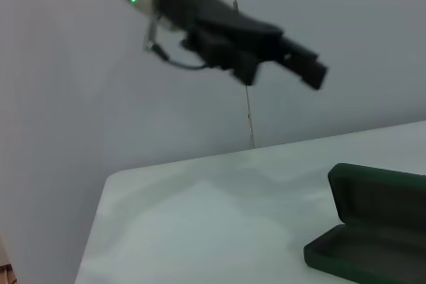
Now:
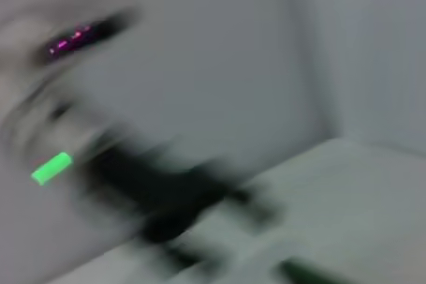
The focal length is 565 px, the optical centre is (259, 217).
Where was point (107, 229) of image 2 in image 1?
[218, 131]
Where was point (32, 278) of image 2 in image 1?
[135, 156]
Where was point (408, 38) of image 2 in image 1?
out of view
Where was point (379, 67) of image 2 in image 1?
out of view
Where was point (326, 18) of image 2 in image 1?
out of view
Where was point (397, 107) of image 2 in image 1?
out of view
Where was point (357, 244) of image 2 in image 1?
out of view
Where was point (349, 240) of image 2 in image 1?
out of view
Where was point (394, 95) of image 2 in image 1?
out of view
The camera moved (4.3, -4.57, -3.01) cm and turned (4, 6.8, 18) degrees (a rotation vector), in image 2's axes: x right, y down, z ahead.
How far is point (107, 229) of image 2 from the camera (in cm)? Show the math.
Same point in image 1: (218, 131)
Lens distortion: small
Without the rotation = (218, 131) rotated by (-4, -6.8, -18) degrees = (132, 197)
Disparity in y = 197 - 229 = -32 px
Pixels from centre = 197 - 217 = -20 px
Depth = (focal length × move down - pixels from centre × move ahead) / disparity = (565 × (-4.57) - (-20) × (-3.01)) / (-32) = (-2582.05 - 60.2) / (-32) = -2642.25 / (-32) = 82.6 cm
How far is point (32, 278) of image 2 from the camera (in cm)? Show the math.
Same point in image 1: (135, 156)
Lens distortion: small
Without the rotation = (135, 156) rotated by (-4, -6.8, -18) degrees = (57, 247)
Disparity in y = 247 - 278 = -31 px
Pixels from centre = 247 - 217 = 30 px
Depth = (focal length × move down - pixels from centre × move ahead) / disparity = (565 × (-4.57) - 30 × (-3.01)) / (-31) = (-2582.05 - (-90.3)) / (-31) = -2491.75 / (-31) = 80.4 cm
